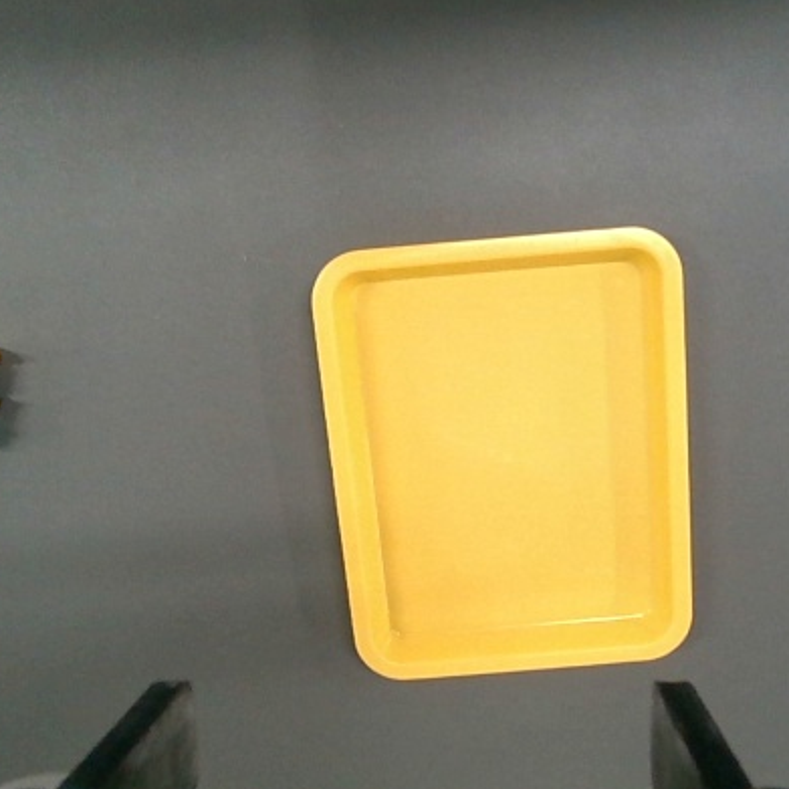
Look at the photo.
- Report the distance the yellow tray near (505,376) lies ahead of the fingertips along the gripper's heading. Report lengths in centimeters. Leave out the unit.
= 44.1
- How much lateral travel brings the tool tip in line with the yellow tray? Report lengths in centimeters. Leave out the unit. Positive means right.
= 5.0
- Which direction, up or down in its own view, must the hand go to point right at the yellow tray?
= up
